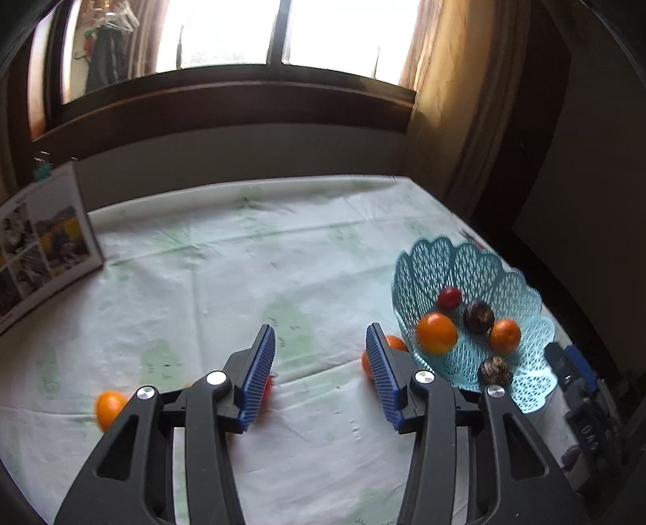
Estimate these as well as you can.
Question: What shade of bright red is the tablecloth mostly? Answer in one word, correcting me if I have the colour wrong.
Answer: White

Question: Could you estimate how far pixel 300,471 is from the camera?
Answer: 12.9 centimeters

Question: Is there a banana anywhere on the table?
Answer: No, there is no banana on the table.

Question: Please tell me whether pixel 233,449 or the red fruit at 449,298 is farther from the camera.
Answer: the red fruit at 449,298

Question: Looking at this photo, what's the depth of pixel 213,210?
Answer: 32.4 centimeters

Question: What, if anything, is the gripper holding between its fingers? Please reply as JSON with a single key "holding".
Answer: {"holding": null}

Question: does pixel 314,83 exceed 100 centimeters in distance from the camera
Answer: no

